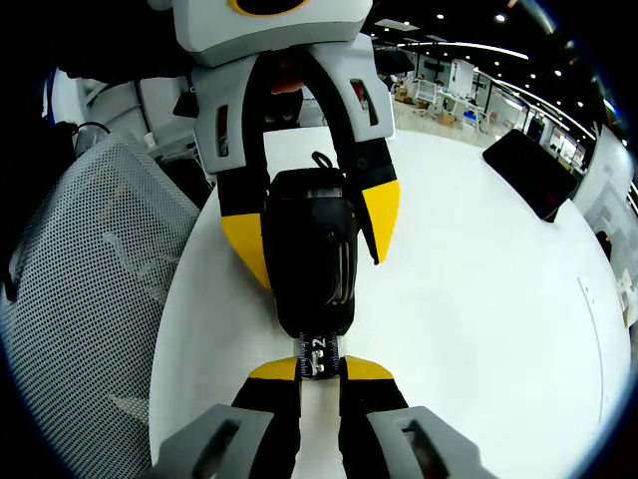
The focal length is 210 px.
> Compute the depth of the blade at column 317, row 351 in camera coordinates.
Its depth is about 11.6 cm.
> What is the direct line distance between pixel column 456, row 219 and the blade at column 317, row 351?
Best guess: 20.9 cm.
> What is the distance between pixel column 452, row 112 and pixel column 279, row 82, measured point to point?
About 396.8 cm.
